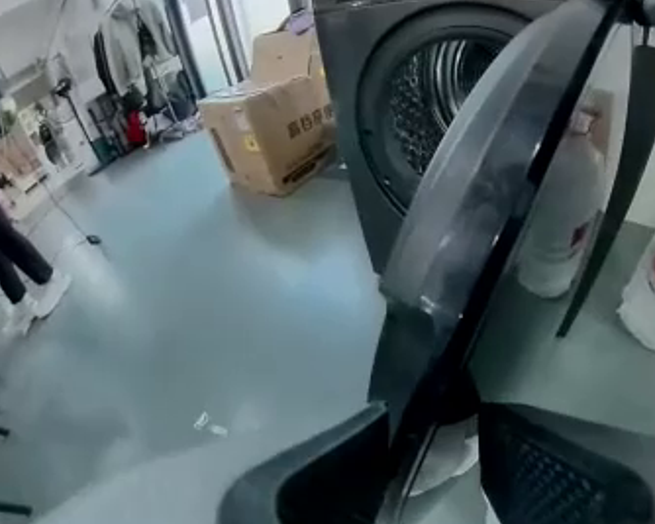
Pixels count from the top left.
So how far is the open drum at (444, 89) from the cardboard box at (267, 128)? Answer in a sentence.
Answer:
It comes to 99 cm.
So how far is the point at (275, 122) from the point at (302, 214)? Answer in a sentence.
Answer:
It comes to 43 cm.
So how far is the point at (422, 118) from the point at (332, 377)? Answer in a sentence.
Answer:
It comes to 65 cm.
